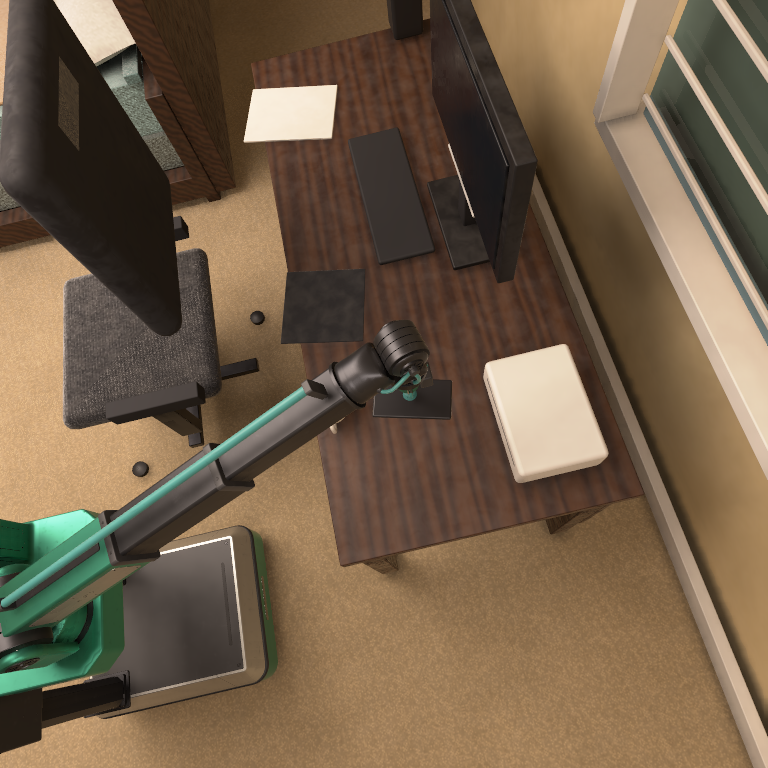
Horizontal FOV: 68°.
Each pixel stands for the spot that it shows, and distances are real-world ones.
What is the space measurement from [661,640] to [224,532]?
1457 millimetres

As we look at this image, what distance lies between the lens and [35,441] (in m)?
2.311

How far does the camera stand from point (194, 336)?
5.827 feet

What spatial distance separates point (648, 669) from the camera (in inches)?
70.68

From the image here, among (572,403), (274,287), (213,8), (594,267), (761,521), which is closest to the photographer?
(572,403)

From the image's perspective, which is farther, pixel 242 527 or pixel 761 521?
pixel 242 527

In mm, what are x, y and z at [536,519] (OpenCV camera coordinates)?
(341, 303, 1268)

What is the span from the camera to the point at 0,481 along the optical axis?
2.261 meters

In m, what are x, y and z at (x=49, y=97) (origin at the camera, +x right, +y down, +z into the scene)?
(-0.592, -0.507, 1.005)

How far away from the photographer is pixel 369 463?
135.3cm

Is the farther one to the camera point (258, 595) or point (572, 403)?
point (258, 595)

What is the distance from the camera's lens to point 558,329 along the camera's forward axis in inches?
56.30

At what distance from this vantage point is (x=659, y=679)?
1782 mm

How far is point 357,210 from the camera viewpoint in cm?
163.1

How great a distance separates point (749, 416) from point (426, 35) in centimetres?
153.3

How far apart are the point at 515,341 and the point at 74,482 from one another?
1808mm

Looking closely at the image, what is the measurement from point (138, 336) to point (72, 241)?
79.2 centimetres

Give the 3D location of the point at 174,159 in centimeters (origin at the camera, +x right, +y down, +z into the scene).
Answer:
(-92.0, -98.6, 249.4)

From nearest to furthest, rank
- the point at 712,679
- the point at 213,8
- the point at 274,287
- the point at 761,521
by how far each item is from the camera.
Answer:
the point at 761,521, the point at 712,679, the point at 274,287, the point at 213,8

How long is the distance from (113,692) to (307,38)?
3.082 meters

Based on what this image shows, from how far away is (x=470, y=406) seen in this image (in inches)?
54.30

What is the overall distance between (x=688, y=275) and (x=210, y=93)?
7.310 feet
